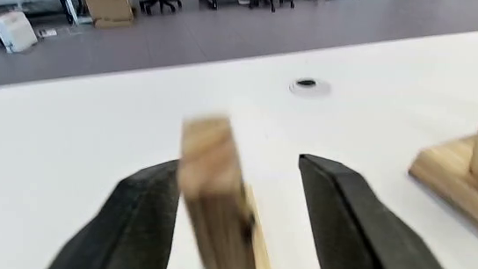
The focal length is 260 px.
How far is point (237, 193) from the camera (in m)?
0.065
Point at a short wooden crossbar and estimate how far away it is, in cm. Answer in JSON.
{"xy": [215, 193], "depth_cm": 6.4}
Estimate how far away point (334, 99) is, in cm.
38.8
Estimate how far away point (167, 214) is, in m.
0.083
